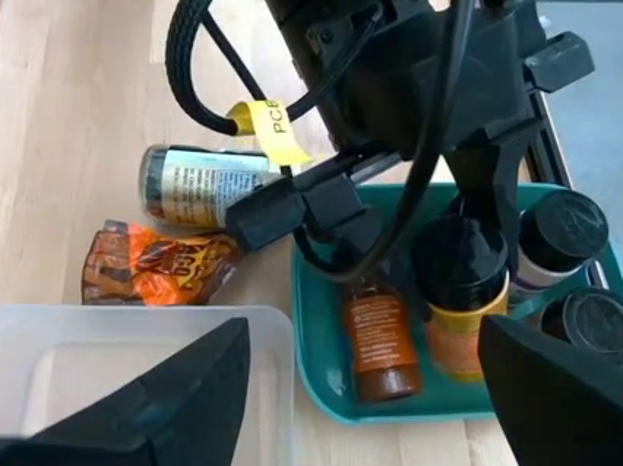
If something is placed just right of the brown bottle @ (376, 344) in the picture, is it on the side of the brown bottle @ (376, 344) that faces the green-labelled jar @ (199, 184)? no
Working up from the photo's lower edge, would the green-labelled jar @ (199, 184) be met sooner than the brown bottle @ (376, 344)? no
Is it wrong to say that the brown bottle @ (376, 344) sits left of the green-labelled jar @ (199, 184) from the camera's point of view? yes
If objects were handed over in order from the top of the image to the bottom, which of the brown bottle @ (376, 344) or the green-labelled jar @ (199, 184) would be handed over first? the green-labelled jar
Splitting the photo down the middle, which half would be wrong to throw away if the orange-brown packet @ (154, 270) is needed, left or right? left
